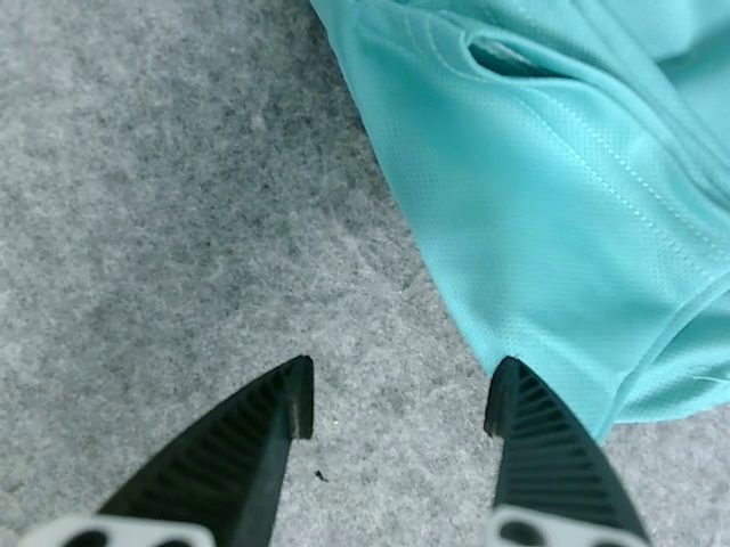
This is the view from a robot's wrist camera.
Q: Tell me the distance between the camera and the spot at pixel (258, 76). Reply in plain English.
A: Seen from the camera, the spot at pixel (258, 76) lies at a depth of 14.8 centimetres.
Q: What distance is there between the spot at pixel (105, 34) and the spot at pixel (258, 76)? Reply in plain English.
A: A straight line from the spot at pixel (105, 34) to the spot at pixel (258, 76) would be 4.3 centimetres long.
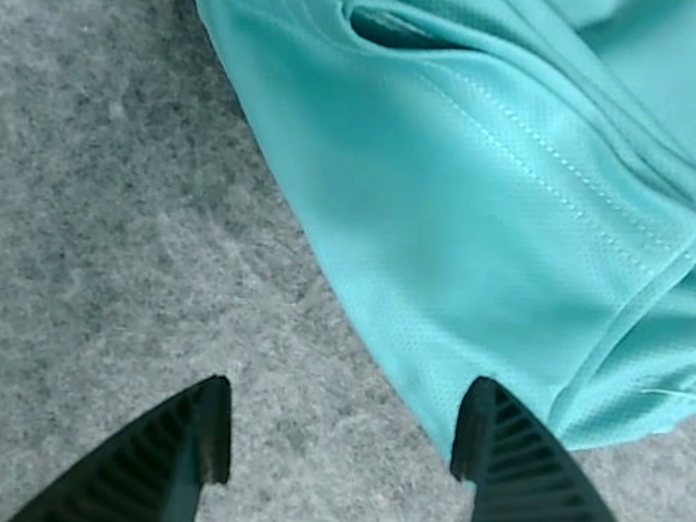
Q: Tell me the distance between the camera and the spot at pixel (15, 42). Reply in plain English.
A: Seen from the camera, the spot at pixel (15, 42) lies at a depth of 15.8 centimetres.
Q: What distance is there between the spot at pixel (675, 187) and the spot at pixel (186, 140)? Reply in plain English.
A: A straight line from the spot at pixel (675, 187) to the spot at pixel (186, 140) would be 12.0 centimetres long.
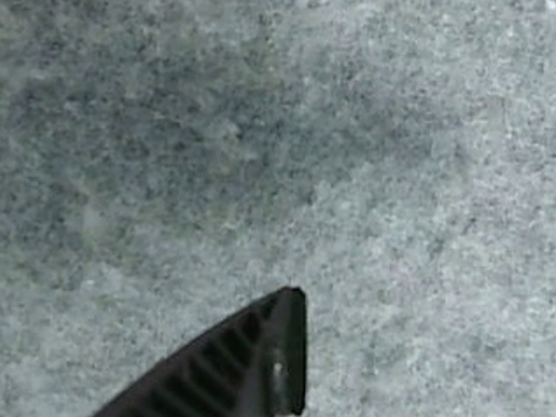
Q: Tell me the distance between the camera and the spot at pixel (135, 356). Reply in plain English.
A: Seen from the camera, the spot at pixel (135, 356) lies at a depth of 17.9 centimetres.
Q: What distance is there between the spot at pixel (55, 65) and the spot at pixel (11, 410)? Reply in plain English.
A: A straight line from the spot at pixel (55, 65) to the spot at pixel (11, 410) would be 7.4 centimetres long.
